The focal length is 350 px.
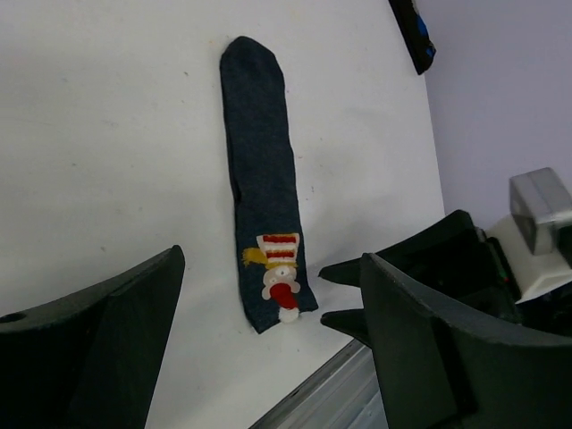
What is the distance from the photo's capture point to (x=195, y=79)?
0.876 feet

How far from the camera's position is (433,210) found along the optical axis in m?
0.665

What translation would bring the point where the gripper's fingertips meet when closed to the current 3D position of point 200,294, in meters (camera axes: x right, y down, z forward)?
(-0.055, 0.039, 0.104)

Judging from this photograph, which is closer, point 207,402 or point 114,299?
point 114,299

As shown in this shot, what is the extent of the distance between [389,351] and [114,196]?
0.181m

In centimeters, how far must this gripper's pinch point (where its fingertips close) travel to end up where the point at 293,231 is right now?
18.0

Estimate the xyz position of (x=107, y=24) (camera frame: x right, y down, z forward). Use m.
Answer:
(-0.112, -0.122, 0.219)

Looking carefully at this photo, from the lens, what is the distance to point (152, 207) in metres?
0.231

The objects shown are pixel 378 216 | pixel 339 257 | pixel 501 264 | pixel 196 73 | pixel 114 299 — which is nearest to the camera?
pixel 114 299

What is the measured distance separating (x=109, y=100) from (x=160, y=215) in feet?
0.257

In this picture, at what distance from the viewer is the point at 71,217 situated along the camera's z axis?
0.635ft

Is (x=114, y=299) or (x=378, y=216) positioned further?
(x=378, y=216)

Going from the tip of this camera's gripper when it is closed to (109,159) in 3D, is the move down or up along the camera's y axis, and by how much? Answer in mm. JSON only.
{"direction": "up", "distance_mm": 53}

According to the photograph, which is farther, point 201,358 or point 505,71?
point 505,71

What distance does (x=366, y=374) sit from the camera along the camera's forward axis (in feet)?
1.367

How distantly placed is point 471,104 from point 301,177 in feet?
1.720

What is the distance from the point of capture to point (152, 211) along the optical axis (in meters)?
0.231

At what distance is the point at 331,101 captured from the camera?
0.415 metres

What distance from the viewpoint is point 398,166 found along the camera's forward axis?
0.553 m

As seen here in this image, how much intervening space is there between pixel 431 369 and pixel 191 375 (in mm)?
206

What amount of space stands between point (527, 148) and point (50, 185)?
0.752 meters

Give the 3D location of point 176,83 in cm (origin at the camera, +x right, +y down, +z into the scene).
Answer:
(-7.9, -9.7, 25.4)

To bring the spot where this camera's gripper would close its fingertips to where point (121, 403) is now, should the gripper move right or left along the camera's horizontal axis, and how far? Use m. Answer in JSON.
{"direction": "left", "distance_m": 0.039}

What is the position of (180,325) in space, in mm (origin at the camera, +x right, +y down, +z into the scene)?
(-71, 75, 239)

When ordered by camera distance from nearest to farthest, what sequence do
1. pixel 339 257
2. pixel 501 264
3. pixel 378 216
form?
pixel 501 264, pixel 339 257, pixel 378 216

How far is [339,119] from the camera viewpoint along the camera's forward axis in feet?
1.399

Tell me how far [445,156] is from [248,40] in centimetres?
57.3
